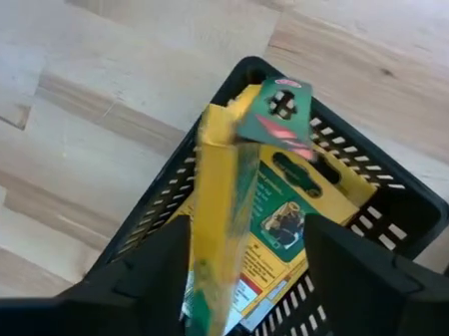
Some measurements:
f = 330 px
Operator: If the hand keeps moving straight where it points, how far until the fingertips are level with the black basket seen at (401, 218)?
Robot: 40 mm.
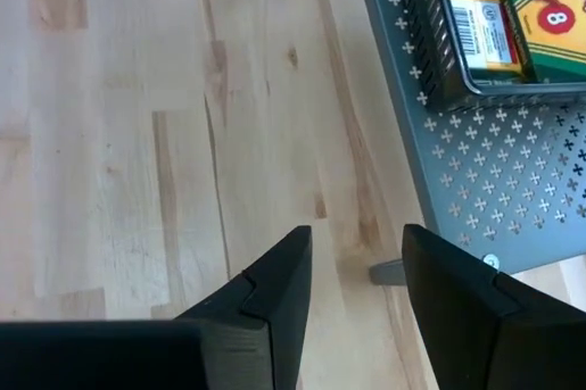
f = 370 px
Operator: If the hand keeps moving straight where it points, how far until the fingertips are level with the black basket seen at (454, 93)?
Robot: 87 mm.
